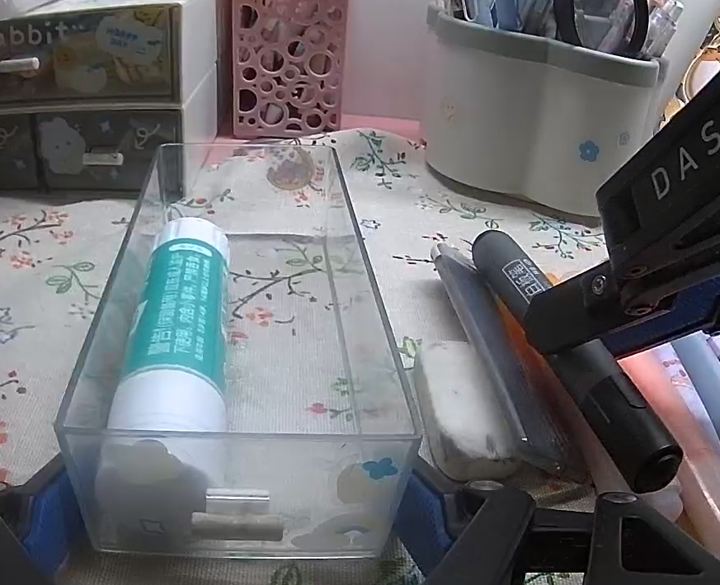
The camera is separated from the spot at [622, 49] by 0.291 m.
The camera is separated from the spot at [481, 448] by 0.163 m.
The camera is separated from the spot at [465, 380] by 0.187 m.
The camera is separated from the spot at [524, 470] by 0.166 m.
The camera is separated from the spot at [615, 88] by 0.273 m.
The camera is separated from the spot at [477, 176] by 0.320 m.
